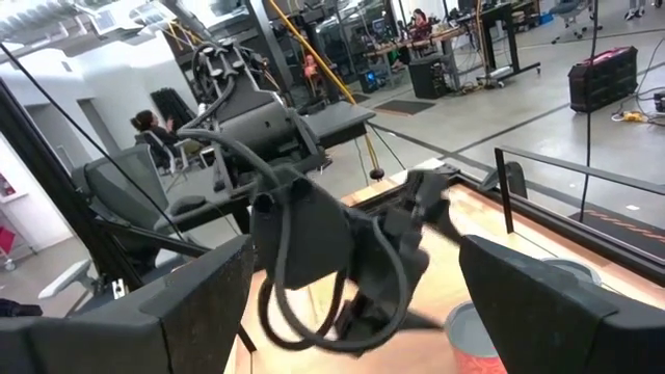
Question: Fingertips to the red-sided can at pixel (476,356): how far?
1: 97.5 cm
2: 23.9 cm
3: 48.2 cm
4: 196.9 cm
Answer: 2

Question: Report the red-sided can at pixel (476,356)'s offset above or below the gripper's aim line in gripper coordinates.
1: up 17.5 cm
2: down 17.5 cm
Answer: 2

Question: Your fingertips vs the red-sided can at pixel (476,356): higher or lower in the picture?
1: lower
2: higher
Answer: 2

